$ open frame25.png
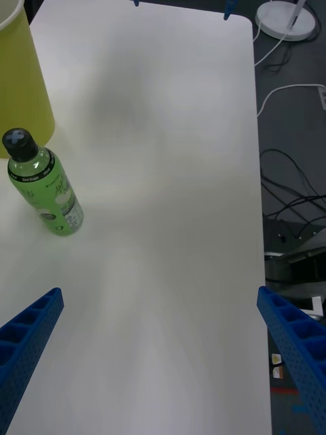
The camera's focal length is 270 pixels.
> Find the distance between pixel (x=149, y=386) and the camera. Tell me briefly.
Looks like 367 millimeters.
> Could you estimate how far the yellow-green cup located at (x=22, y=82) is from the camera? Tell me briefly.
Close to 409 millimeters.
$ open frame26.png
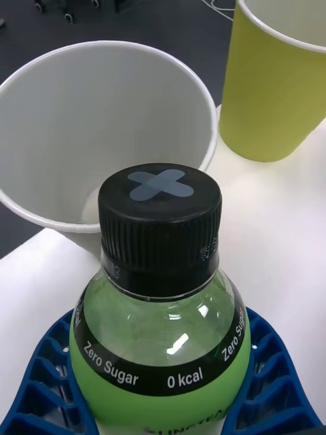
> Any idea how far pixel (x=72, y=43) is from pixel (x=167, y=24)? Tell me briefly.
~646 millimeters
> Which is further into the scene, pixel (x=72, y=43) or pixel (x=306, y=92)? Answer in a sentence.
That's pixel (x=72, y=43).
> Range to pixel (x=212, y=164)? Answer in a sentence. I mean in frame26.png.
That's 485 millimeters.
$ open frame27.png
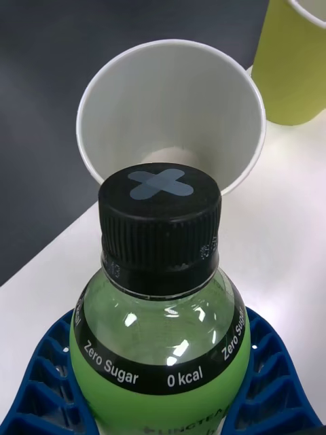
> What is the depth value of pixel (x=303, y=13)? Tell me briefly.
310 millimeters, roughly.
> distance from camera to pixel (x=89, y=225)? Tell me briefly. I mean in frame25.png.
Looks like 467 millimeters.
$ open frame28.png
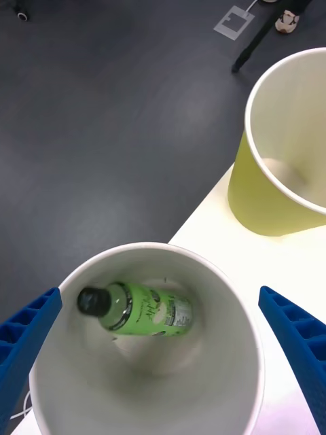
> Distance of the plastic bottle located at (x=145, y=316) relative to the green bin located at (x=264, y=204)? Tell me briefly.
203 millimeters or so.
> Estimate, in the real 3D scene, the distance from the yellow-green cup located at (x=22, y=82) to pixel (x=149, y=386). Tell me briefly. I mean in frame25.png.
Roughly 490 millimeters in a straight line.
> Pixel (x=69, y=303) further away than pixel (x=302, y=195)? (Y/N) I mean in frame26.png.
N
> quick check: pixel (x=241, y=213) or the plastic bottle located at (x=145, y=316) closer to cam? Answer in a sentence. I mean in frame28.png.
The nearer one is the plastic bottle located at (x=145, y=316).
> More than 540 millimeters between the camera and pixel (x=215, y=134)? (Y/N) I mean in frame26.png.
N
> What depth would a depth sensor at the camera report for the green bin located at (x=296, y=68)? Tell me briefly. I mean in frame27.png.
386 millimeters from the camera.
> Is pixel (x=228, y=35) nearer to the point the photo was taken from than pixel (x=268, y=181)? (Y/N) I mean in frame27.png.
N
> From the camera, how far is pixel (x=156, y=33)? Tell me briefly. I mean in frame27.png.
Depth: 1470 millimeters.
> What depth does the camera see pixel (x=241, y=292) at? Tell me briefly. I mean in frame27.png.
Somewhere near 467 millimeters.
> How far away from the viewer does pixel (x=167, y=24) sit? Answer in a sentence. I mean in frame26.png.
It's roughly 1787 millimeters from the lens.
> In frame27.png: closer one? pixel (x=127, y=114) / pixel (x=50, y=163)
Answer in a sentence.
Pixel (x=127, y=114) is closer.
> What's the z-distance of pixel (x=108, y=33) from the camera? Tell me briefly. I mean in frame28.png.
Approximately 1565 millimeters.
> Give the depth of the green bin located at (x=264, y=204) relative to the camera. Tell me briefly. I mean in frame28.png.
Maybe 340 millimeters.
